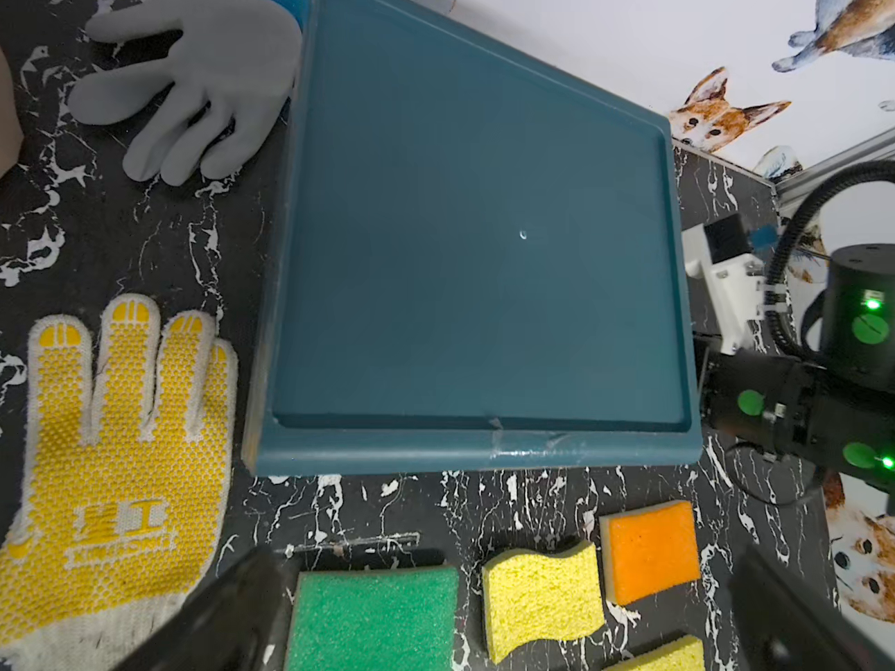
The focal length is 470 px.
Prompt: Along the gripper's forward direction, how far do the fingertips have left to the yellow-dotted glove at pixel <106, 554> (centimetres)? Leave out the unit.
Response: 11.5

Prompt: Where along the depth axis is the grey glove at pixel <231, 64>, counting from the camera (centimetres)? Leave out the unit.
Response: 35.4

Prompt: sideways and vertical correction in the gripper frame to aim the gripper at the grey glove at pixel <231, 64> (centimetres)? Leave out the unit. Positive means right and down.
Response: -21.2, -8.3

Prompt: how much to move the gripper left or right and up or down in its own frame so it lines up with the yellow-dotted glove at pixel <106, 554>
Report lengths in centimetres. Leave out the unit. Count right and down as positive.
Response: -23.1, 15.1

